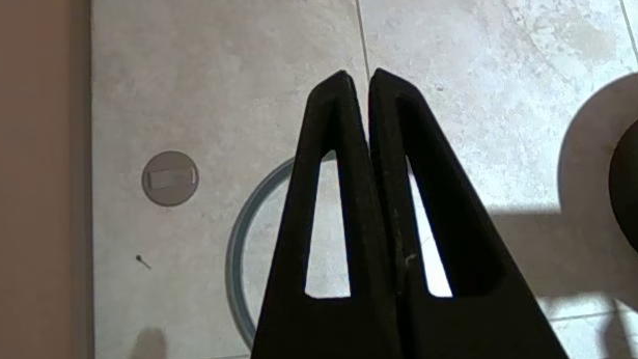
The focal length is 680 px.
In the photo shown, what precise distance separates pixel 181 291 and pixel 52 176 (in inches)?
6.83

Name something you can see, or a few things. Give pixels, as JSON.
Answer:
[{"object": "hoop", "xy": [251, 230]}]

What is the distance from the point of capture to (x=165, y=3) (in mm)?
763

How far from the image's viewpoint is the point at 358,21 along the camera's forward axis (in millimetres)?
768

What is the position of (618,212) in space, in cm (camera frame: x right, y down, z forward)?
(30.8, 3.3, 71.7)

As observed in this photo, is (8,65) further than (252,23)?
No

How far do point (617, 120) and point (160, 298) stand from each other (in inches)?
20.52

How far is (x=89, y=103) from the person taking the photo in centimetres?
72.1

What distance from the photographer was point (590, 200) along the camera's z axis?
0.726 m

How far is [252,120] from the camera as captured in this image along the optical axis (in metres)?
0.734

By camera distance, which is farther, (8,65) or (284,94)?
(284,94)

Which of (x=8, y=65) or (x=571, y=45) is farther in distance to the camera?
(x=571, y=45)

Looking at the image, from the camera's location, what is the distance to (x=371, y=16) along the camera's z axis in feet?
2.527

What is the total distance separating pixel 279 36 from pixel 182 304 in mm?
308

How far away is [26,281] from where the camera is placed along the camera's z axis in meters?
0.524

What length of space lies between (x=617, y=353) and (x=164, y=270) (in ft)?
1.495

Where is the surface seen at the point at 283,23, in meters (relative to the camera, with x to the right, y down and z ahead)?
(-0.042, -0.177, 0.763)

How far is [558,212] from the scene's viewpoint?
722mm
